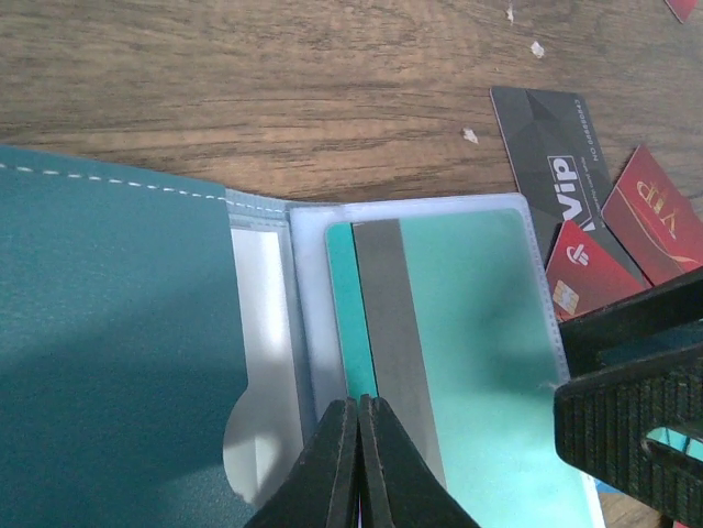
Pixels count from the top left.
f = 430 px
Distance, the surface at [89, 290] to the surface at [540, 400]?
Options: 10cm | 5cm | 7cm
Answer:
10cm
Could you estimate how far the surface at [97, 495] is from the camera?
Options: 5cm | 8cm
Answer:
8cm
What depth does the camera see the surface at [89, 290] at?
Options: 1cm | 4cm | 2cm | 8cm
Answer:
8cm
